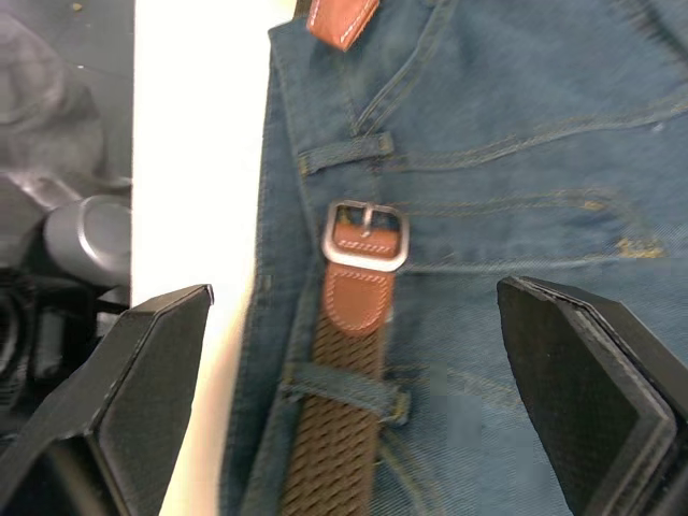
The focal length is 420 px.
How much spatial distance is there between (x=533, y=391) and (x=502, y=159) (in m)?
0.176

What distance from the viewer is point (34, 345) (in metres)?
0.304

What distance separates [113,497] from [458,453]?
146mm

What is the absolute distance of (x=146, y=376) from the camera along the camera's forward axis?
69mm

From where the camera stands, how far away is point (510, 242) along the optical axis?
21.2 centimetres

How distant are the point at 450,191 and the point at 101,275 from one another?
0.336 meters

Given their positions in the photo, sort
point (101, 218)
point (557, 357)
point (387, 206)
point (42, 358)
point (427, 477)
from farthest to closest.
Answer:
point (101, 218)
point (42, 358)
point (387, 206)
point (427, 477)
point (557, 357)

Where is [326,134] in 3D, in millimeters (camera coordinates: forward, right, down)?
(239, -9, -68)

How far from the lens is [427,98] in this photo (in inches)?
9.83

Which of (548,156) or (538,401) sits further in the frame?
(548,156)

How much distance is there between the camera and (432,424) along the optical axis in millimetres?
177

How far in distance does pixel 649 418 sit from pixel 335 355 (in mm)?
130

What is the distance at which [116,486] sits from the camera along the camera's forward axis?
61 millimetres

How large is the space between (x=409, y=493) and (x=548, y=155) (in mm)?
185

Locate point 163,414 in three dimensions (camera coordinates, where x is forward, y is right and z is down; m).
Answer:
(0.074, -0.031, 0.028)

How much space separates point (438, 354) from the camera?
0.621 feet

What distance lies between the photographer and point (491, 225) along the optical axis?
216mm

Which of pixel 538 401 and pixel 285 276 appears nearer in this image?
pixel 538 401

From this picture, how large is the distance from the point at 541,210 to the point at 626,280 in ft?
0.169

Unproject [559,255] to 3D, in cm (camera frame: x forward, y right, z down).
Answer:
(20.9, 10.8, 0.0)

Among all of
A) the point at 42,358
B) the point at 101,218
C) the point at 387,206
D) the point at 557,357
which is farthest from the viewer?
the point at 101,218

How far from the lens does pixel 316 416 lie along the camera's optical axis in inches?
6.41

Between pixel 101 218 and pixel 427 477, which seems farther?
pixel 101 218
